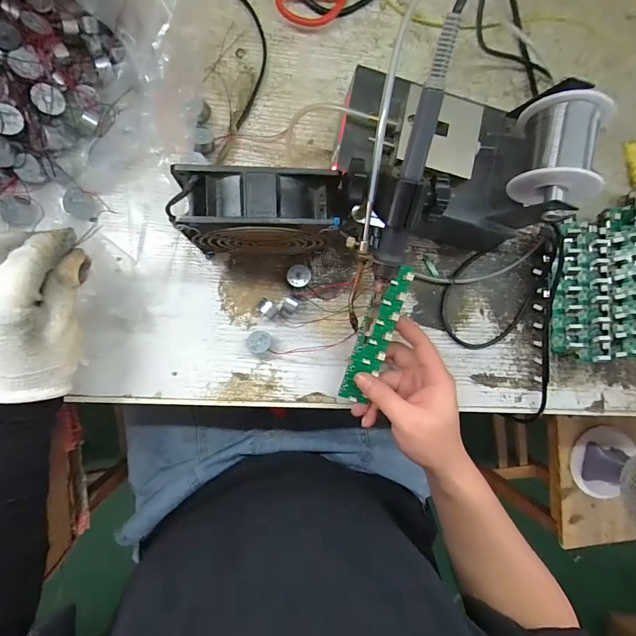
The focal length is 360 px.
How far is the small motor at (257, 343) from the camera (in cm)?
35.5
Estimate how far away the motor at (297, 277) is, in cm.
36.4
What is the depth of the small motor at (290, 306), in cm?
35.7
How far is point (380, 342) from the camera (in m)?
0.333
